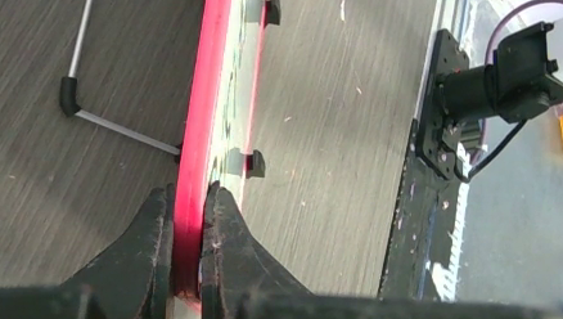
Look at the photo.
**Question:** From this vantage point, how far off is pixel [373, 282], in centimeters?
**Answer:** around 57.0 cm

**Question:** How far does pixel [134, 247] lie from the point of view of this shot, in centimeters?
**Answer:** around 9.7 cm

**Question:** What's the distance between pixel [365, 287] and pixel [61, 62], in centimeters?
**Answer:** around 35.9 cm

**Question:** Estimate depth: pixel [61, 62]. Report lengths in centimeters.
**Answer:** around 35.2 cm

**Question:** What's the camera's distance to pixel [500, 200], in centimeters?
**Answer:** around 80.8 cm

